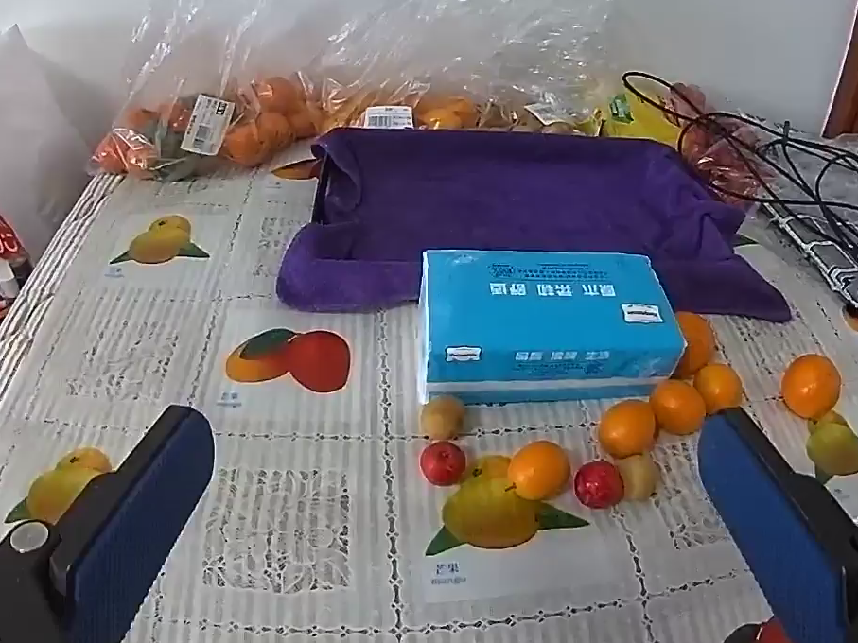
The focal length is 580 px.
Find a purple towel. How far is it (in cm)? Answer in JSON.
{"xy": [396, 197], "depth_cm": 51.6}
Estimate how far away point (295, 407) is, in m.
0.33
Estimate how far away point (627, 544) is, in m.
0.27
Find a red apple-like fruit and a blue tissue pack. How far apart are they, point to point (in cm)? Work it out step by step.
Red apple-like fruit: at (601, 487), depth: about 28.4 cm
Blue tissue pack: at (512, 324), depth: about 32.1 cm
Offset across the image: about 9.6 cm
Depth offset = 32.1 - 28.4 = 3.7 cm
Distance = sqrt(offset across the image^2 + depth offset^2) = sqrt(9.6^2 + 3.7^2) = 10.3 cm
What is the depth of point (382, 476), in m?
0.30
